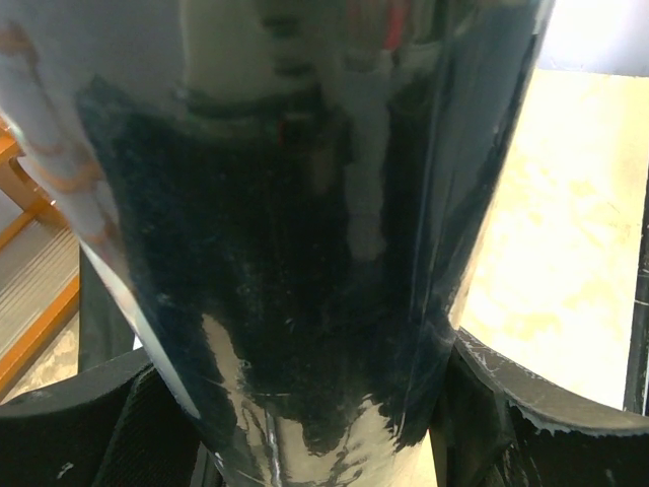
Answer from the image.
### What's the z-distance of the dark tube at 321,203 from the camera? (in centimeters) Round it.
It's 5 centimeters away.

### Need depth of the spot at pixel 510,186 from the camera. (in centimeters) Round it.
46 centimeters or so.

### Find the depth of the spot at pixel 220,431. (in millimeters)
About 86 millimeters.

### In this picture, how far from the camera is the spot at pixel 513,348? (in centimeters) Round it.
Roughly 35 centimeters.

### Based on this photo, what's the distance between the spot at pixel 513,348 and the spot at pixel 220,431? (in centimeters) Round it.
Approximately 32 centimeters.

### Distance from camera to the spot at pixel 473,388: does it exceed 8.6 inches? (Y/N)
N

